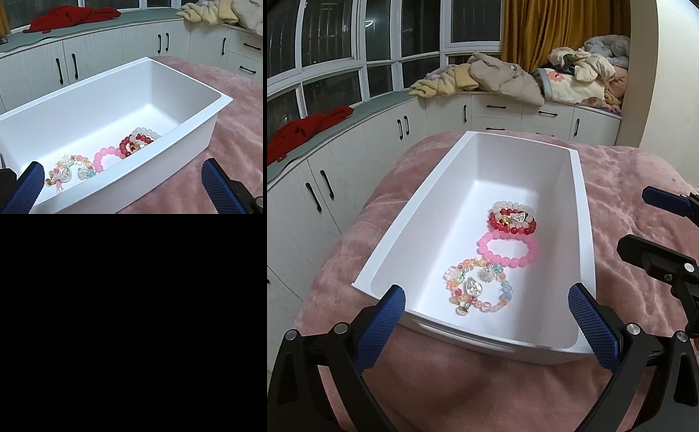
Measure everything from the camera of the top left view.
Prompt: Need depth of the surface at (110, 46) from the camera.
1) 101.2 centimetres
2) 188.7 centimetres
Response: 1

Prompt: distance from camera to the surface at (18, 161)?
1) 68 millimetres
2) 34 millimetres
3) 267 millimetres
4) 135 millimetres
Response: 3

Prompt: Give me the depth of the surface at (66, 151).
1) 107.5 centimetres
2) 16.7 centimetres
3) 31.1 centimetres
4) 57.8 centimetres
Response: 3

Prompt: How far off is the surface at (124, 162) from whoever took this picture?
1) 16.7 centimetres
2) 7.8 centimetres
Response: 1

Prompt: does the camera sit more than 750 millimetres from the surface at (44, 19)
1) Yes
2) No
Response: 1

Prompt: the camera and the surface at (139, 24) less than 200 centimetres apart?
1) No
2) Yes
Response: 2

